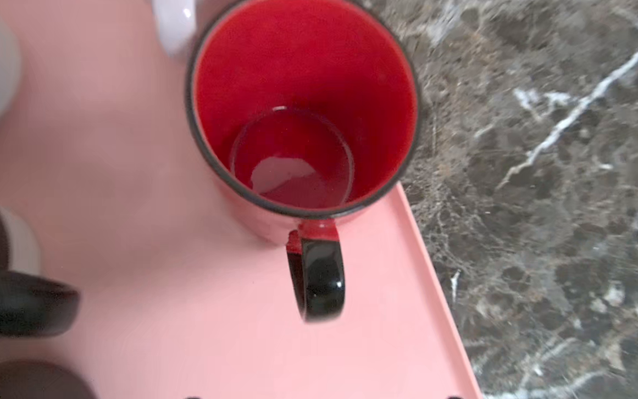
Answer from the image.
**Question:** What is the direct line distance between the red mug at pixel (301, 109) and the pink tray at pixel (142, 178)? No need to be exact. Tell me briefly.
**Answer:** About 0.10 m apart.

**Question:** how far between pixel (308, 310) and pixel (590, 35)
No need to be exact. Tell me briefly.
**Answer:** Just about 0.30 m.

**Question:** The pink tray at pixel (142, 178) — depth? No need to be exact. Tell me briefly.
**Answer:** Depth: 0.20 m.

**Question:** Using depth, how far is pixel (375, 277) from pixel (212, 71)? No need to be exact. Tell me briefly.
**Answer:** Somewhere around 0.13 m.

